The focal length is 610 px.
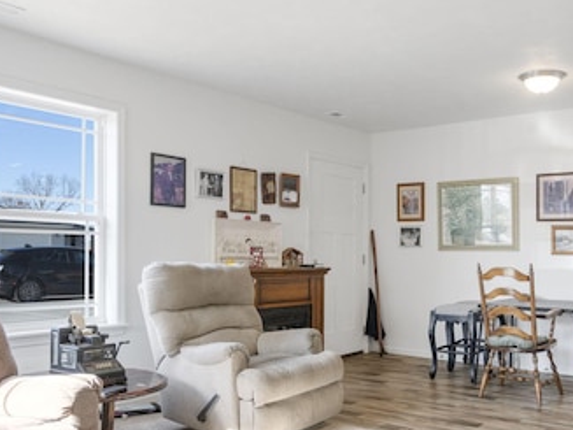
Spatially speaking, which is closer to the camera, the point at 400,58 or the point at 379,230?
the point at 400,58

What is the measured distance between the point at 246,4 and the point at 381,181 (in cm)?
358

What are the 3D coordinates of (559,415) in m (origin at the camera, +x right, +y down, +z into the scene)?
(1.85, 1.35, 3.84)

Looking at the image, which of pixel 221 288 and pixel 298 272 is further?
pixel 298 272

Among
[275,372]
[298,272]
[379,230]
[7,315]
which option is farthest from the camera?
[379,230]

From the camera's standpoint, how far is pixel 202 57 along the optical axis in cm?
437

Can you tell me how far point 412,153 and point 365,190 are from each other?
0.66 meters

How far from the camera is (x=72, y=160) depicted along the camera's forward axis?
4.46 m

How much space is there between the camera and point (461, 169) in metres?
6.06

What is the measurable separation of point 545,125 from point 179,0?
365 cm

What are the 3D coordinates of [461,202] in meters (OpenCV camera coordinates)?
(1.79, -0.12, 6.03)

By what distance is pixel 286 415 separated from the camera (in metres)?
3.36

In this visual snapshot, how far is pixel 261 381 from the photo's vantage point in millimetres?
3257

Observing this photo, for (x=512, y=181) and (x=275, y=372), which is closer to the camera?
(x=275, y=372)

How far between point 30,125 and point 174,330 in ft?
5.61

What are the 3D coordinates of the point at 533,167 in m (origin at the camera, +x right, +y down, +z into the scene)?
(2.34, -0.45, 5.55)

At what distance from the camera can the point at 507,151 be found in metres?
5.74

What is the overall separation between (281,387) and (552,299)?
317 cm

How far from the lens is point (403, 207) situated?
255 inches

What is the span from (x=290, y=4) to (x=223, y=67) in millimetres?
1280

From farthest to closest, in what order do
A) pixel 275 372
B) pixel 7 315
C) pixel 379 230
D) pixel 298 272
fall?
1. pixel 379 230
2. pixel 298 272
3. pixel 7 315
4. pixel 275 372

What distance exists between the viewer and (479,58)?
13.6 ft

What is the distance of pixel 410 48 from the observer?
400 cm
